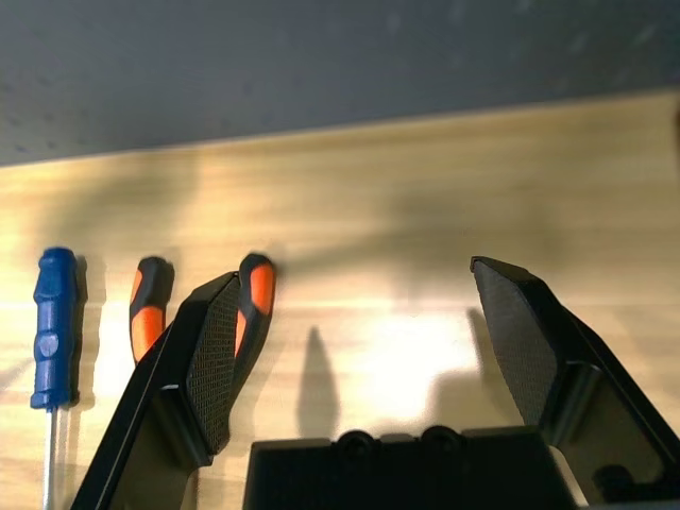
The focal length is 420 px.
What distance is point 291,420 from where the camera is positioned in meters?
0.194

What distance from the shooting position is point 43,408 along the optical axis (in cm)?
21.5

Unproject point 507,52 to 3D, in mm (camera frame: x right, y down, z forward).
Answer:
(76, -92, 187)

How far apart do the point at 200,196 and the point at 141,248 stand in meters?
0.045

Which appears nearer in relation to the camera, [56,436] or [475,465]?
[475,465]

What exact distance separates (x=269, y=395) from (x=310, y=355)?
0.028 m

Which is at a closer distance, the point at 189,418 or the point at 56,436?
the point at 189,418

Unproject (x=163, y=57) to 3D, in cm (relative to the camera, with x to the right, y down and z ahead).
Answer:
(-8.0, -9.1, 19.0)

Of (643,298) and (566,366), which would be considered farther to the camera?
(643,298)

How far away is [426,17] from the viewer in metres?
0.170

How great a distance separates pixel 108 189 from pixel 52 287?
0.221 feet

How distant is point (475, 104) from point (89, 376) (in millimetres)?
250

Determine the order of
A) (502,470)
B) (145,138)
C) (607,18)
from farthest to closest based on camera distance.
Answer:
(145,138)
(607,18)
(502,470)

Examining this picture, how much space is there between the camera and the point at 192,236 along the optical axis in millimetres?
237

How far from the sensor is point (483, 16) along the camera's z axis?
16.9 cm

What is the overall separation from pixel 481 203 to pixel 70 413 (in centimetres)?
23.9

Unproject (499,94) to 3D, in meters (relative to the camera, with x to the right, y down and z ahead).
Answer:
(0.082, -0.082, 0.210)

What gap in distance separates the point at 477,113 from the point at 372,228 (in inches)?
3.29

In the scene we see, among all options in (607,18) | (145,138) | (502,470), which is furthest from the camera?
(145,138)

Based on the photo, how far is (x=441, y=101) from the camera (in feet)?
0.706

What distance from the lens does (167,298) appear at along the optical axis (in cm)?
22.8

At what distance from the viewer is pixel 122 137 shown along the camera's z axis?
0.248 m

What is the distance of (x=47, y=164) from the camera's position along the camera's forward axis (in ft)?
0.910
